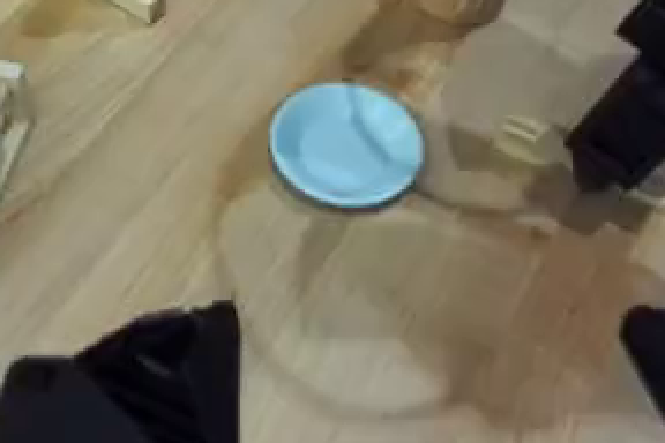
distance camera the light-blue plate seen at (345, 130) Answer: It's 44.8cm away.
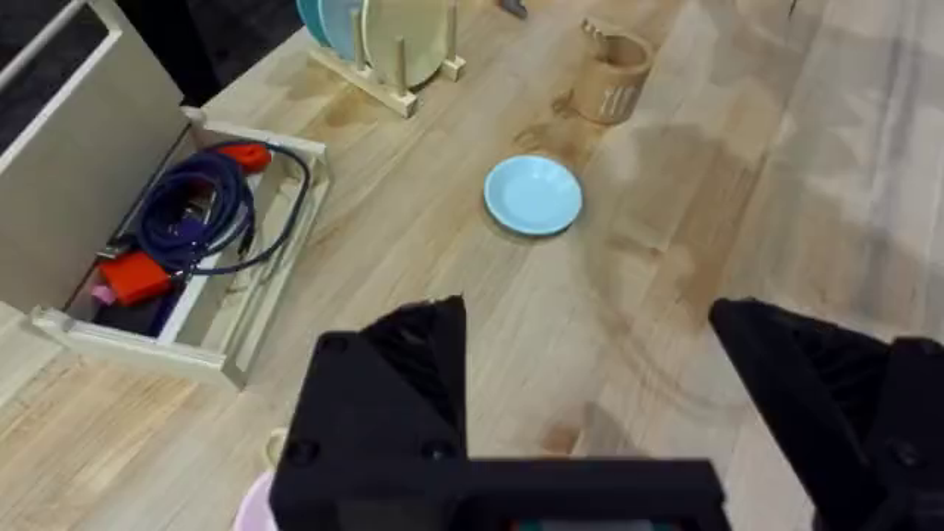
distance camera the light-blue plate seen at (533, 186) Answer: It's 44.7cm away.
